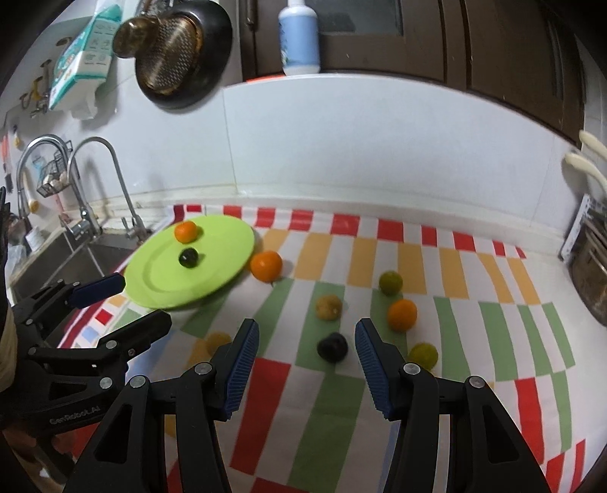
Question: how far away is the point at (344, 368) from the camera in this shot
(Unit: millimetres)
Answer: It's about 194 millimetres away.

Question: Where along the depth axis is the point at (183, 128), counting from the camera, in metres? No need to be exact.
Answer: Maybe 0.34 metres.

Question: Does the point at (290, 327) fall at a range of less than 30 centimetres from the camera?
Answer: Yep

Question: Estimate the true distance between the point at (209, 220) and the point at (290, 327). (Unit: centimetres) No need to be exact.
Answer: They're about 26 centimetres apart.

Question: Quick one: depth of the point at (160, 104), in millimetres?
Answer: The camera is 298 millimetres from the point at (160, 104).

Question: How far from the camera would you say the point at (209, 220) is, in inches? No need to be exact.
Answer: 15 inches.

